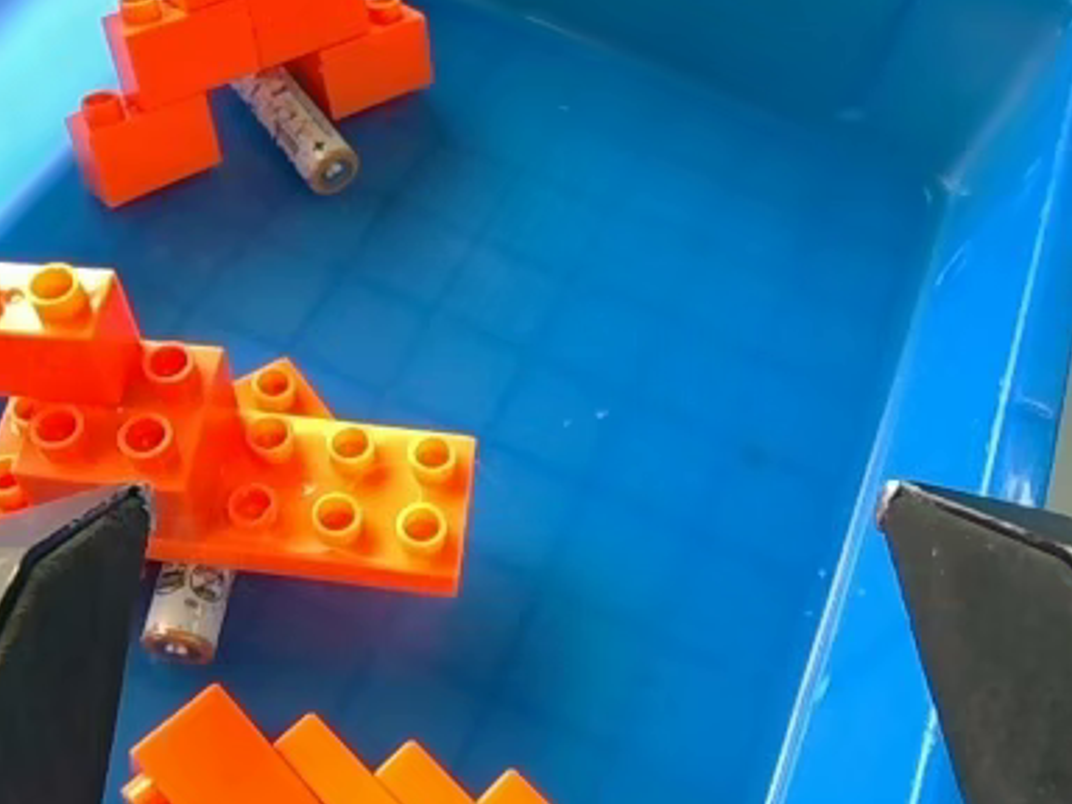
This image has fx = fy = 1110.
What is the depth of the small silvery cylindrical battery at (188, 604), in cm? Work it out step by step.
True span ≈ 1.6 cm
Opposite edges: (176, 658), (197, 565)
Apparent span = √((197 - 176)² + (658 - 565)²) = 95 px
Depth = focal length · true span / apparent span = 1110 · 1.6 / 95 = 18.7 cm
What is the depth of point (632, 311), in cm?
24.4
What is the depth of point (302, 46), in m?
0.244
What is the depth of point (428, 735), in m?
0.193
